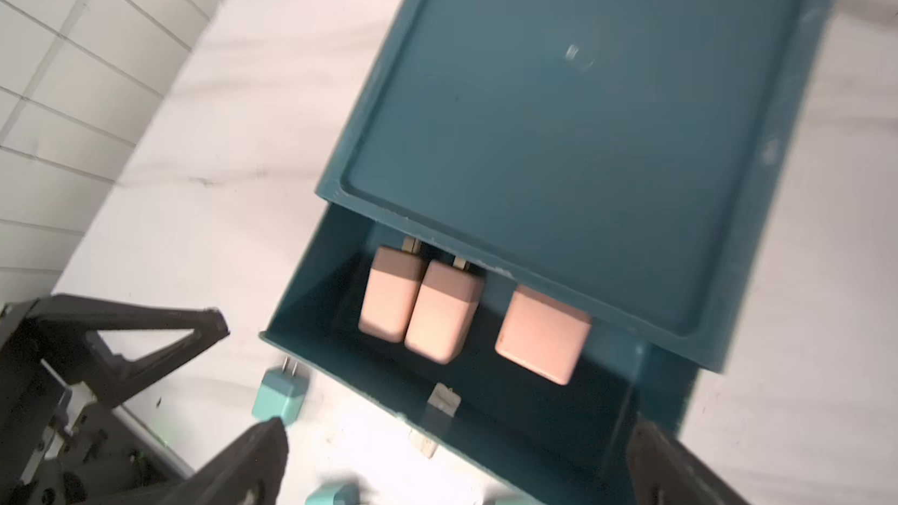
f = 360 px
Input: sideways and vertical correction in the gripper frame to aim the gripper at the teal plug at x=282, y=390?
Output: 182 mm to the left and 209 mm down.
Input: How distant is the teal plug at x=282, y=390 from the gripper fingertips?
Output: Approximately 343 mm.
